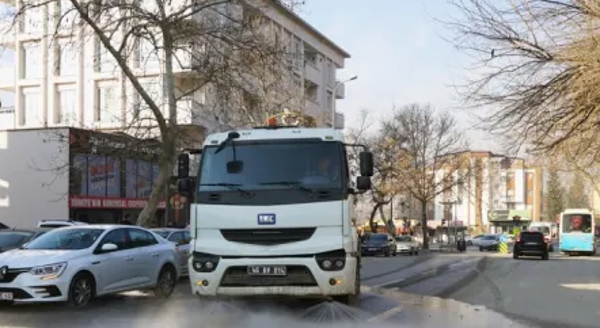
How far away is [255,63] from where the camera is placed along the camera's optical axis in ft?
80.4

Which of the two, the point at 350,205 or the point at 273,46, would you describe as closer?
the point at 350,205

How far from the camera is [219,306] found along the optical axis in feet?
31.5

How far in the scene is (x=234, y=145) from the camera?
10105mm

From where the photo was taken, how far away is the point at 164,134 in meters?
24.0

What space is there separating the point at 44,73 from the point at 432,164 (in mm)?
31307

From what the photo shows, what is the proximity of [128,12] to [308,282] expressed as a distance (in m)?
17.0

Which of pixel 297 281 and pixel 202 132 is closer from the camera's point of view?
pixel 297 281

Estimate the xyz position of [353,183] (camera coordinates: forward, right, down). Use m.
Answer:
(10.35, 0.75, 0.28)

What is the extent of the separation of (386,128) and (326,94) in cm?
735

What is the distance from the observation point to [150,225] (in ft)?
88.2

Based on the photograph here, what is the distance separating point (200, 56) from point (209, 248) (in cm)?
1657

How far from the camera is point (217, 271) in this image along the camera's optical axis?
934cm

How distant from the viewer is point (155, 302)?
1309cm

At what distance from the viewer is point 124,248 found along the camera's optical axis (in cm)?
1353

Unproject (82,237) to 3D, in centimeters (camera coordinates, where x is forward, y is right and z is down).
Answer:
(1306, -397, 134)

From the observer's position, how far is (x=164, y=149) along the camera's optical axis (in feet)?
79.0

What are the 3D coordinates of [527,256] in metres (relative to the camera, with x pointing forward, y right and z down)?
(42.10, 12.94, 5.33)

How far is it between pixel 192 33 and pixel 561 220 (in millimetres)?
35583

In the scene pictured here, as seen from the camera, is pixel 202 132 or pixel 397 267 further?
pixel 202 132

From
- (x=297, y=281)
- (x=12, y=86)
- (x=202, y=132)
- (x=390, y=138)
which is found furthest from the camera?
(x=390, y=138)

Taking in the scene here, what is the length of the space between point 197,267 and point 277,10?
54.1ft

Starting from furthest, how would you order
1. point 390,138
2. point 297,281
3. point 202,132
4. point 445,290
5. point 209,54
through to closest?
point 390,138 → point 202,132 → point 209,54 → point 445,290 → point 297,281
